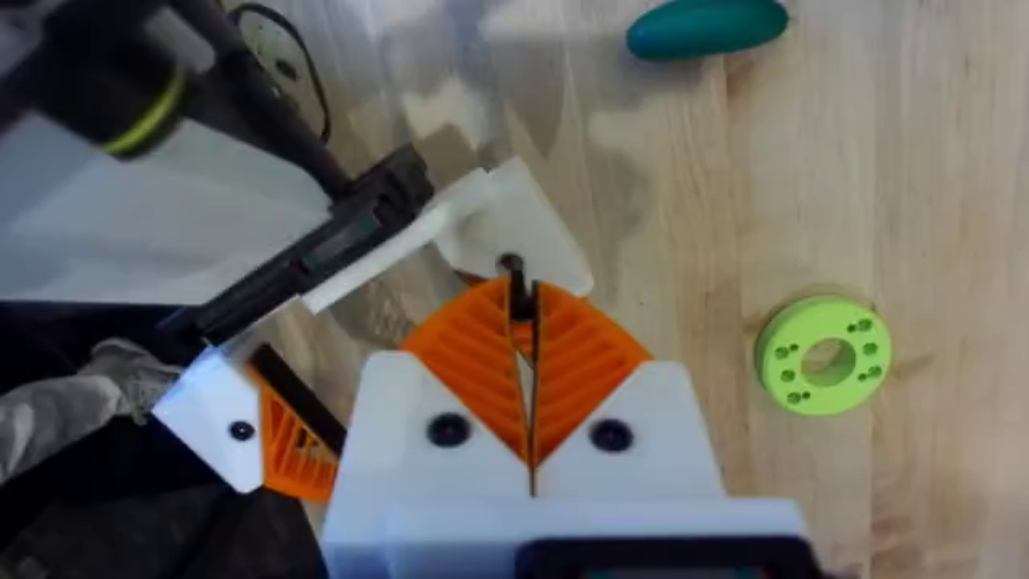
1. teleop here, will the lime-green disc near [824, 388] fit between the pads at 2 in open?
no
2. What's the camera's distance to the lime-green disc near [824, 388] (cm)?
I'd say 41.2 cm.
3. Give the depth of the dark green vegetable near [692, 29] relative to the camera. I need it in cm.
It's about 32.2 cm away.
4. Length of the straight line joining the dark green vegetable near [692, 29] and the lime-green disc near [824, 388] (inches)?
I'd say 10.2 in.
